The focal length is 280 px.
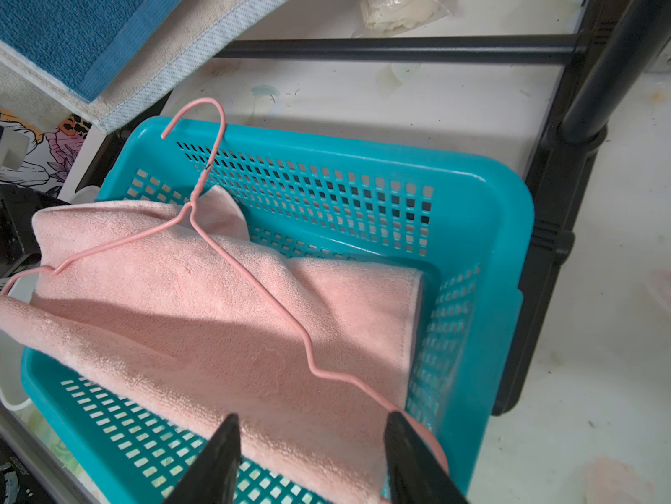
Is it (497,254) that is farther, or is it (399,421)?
(497,254)

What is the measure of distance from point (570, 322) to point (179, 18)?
1.258 feet

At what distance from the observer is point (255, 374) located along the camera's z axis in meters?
0.21

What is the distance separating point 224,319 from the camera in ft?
0.79

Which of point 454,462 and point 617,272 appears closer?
point 454,462

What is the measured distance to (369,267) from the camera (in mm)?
240

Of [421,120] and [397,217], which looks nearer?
[397,217]

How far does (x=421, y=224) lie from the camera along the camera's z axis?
0.21 m

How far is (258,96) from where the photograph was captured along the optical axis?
392mm

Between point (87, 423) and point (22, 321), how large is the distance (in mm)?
100

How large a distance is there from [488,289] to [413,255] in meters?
0.11

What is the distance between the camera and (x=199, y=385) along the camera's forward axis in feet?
0.63

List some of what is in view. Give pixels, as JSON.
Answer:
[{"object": "pink hanger", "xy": [245, 272]}]

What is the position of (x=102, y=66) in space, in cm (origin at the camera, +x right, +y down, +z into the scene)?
(-19.9, -14.7, 23.0)

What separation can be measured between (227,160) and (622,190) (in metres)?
0.32

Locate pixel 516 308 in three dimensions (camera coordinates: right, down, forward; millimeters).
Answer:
(85, 25, 141)

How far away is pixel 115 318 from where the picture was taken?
0.24 meters

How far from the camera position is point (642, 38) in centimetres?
15.4
